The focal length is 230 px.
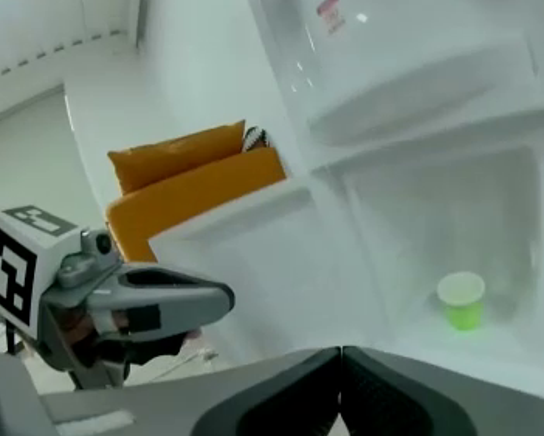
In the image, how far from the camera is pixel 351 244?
339 millimetres

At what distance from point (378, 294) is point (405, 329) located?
0.327 feet

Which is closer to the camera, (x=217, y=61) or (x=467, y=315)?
(x=467, y=315)

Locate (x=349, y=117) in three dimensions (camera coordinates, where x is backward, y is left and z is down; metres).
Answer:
(-0.227, -0.076, -0.107)

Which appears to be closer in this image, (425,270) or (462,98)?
(462,98)

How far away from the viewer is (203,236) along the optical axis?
398mm

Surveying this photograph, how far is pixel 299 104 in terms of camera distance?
0.283m

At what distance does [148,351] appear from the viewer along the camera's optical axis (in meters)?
0.189

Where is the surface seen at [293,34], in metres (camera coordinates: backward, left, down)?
(-0.270, -0.014, -0.239)

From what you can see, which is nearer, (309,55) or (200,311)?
(200,311)

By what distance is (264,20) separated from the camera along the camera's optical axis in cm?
27.3

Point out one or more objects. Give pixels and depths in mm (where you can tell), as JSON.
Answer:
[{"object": "white water dispenser", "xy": [395, 44]}, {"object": "green cup", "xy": [461, 298], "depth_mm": 258}]

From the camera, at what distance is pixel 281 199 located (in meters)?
0.354

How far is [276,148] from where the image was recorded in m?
1.061

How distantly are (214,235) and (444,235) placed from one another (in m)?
0.421

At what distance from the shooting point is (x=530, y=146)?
0.124m

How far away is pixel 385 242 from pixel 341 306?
0.477 feet

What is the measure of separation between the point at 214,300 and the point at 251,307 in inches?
10.52
